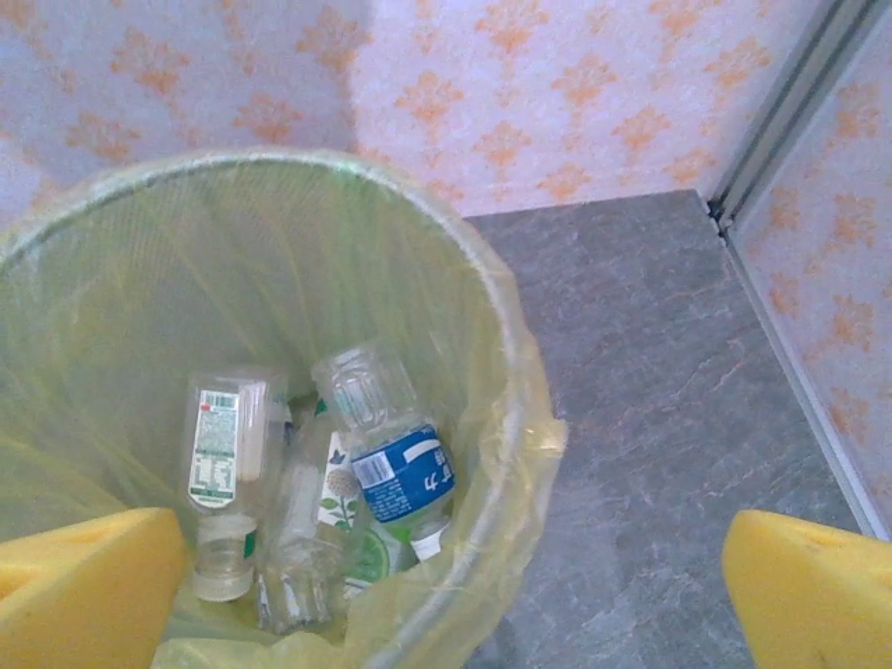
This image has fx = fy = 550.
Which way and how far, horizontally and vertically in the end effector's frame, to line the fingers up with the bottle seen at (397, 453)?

36 millimetres left; 156 millimetres down.

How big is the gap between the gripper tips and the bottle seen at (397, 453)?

270 millimetres.

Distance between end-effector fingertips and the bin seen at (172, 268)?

282 millimetres.

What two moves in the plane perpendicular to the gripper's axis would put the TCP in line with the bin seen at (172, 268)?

162 millimetres left; 32 millimetres down.

